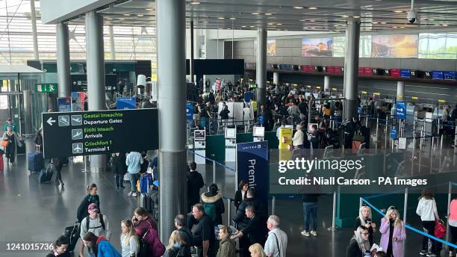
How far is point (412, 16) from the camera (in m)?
9.41
